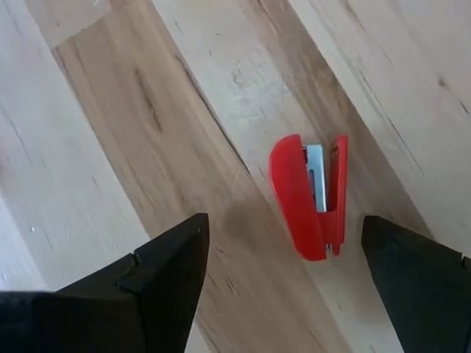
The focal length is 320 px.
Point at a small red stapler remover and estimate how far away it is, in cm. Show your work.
Position in the image: (312, 206)
Edge pixels: (308, 145), (308, 259)
Size in the image = 259 − 145 = 114 px
Real size ≈ 3.5 cm
Distance = focal length × real size ÷ size in the image = 320 × 3.5 ÷ 114 = 9.8 cm
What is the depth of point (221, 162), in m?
0.12
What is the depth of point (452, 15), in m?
0.11
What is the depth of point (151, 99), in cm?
11.9
